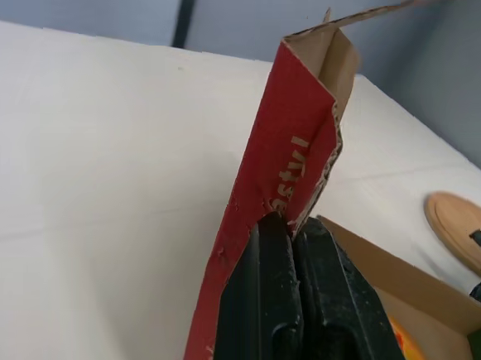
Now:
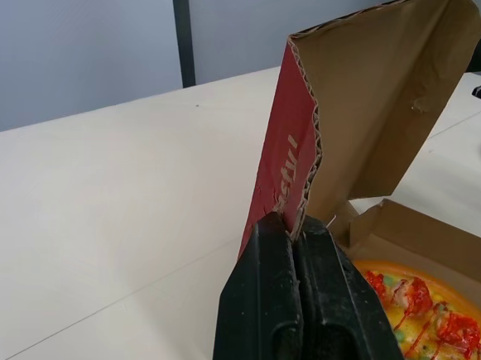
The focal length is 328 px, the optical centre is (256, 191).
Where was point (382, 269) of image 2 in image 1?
hidden
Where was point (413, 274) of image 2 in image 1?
hidden
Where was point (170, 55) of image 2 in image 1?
[169, 10]
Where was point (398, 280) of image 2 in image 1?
hidden
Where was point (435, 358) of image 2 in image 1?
out of view
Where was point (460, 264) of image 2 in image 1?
hidden
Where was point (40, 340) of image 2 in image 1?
out of view
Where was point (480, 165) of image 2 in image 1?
[416, 215]
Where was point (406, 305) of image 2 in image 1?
hidden
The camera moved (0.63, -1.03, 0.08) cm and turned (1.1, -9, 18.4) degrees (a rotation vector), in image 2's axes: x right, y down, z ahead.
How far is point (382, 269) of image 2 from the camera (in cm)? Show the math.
Same point in image 1: hidden, so can't triangulate
Depth ~ 29.6 cm
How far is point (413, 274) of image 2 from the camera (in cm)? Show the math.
Same point in image 1: hidden, so can't triangulate
Depth ~ 29.0 cm
